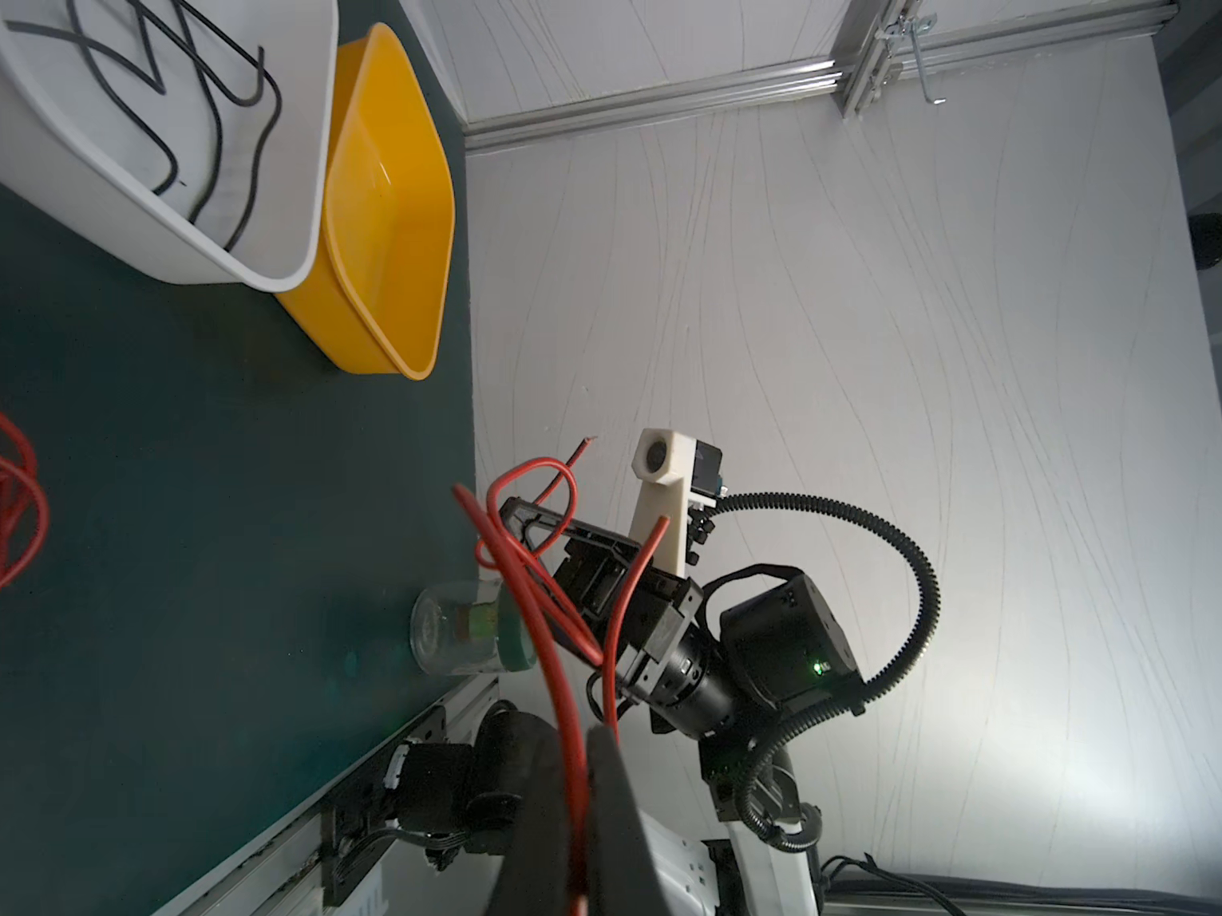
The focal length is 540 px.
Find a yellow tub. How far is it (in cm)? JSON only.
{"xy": [397, 287], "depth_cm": 49.2}
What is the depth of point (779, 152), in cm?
76.7
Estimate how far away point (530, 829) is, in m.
0.071
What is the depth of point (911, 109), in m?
0.742
